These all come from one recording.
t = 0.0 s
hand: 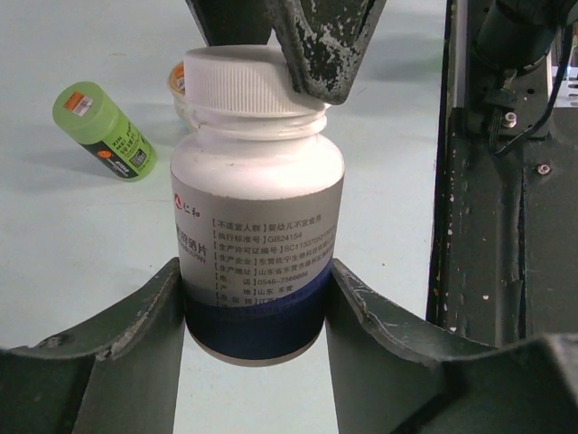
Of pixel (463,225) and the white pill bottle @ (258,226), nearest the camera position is the white pill bottle @ (258,226).
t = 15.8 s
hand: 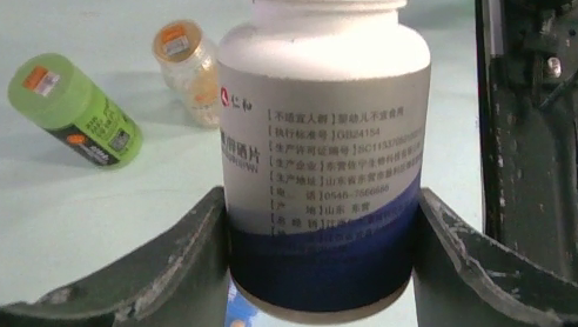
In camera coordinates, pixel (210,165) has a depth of 435 mm.
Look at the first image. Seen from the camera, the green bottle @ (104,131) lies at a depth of 333 mm.
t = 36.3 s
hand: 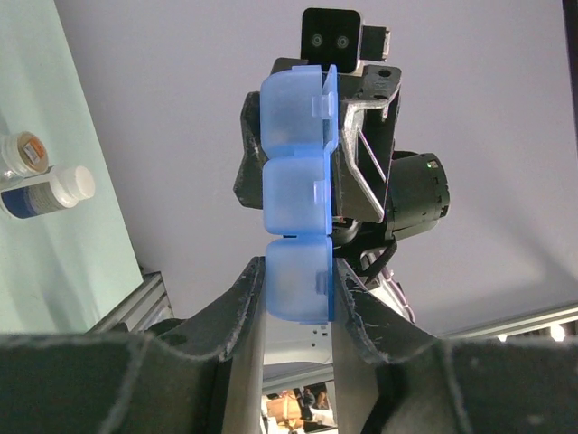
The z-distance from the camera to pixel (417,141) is 783 mm.
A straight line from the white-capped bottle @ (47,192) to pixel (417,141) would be 645 mm long.
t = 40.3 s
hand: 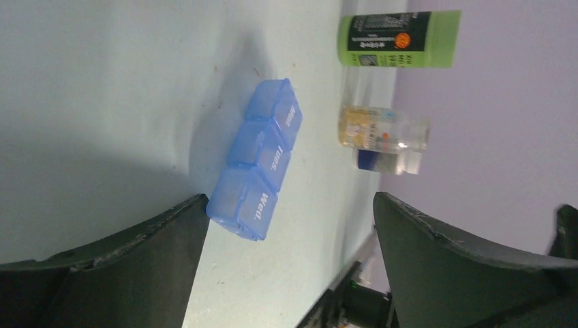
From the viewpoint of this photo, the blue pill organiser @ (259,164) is 145 mm away.
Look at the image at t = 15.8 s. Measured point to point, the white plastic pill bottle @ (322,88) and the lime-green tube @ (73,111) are 322 mm apart.
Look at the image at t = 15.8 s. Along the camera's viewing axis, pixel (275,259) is 116 mm out.
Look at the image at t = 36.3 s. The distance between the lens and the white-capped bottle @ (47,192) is 433 mm.
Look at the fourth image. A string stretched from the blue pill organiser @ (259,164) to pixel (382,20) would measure 212 mm.
